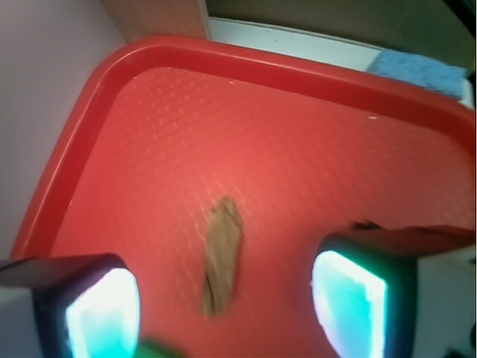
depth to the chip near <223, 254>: 136 mm
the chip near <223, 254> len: 69 mm
